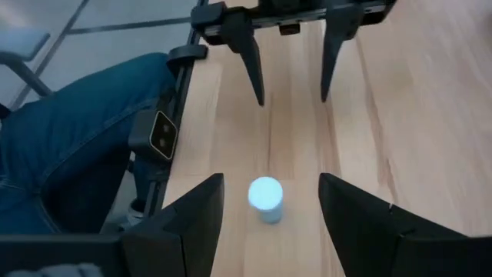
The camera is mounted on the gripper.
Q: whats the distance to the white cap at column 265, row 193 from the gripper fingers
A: Distance is 8 centimeters.
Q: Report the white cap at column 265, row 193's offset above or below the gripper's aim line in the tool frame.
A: You'd move 5 centimeters down.
